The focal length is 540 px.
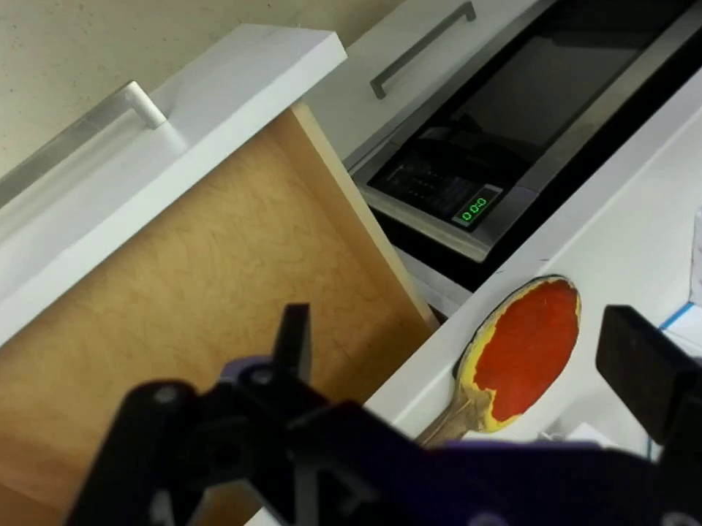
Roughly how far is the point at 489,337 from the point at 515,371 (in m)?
0.07

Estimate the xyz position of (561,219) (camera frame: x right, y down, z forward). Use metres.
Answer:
(0.203, -0.042, 0.517)

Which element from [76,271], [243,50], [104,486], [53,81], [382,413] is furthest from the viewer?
[53,81]

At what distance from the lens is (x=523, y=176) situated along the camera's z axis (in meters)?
0.63

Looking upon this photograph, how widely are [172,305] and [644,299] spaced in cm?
52.1

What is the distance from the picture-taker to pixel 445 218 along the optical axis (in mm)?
660

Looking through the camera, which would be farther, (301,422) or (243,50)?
(243,50)

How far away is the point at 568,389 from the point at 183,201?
458 millimetres

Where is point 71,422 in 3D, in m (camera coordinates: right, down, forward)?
(-0.252, 0.144, 0.483)

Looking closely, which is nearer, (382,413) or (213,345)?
(382,413)

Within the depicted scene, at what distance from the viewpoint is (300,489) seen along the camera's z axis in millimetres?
97

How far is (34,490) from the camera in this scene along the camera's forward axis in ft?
1.60

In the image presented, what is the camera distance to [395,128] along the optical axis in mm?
843

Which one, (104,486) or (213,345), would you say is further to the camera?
(213,345)

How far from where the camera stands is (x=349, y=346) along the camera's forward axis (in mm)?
625

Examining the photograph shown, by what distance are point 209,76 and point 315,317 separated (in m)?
0.28

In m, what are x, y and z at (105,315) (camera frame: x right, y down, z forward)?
(-0.212, 0.046, 0.463)

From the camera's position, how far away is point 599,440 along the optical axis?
1.856ft

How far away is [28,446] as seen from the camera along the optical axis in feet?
1.53

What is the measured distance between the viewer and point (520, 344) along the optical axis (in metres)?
0.49

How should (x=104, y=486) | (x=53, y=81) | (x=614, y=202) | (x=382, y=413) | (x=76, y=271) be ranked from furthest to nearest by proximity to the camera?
(x=53, y=81)
(x=614, y=202)
(x=382, y=413)
(x=76, y=271)
(x=104, y=486)

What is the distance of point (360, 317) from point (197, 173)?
1.077 feet

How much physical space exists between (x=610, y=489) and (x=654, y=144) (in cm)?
53.6
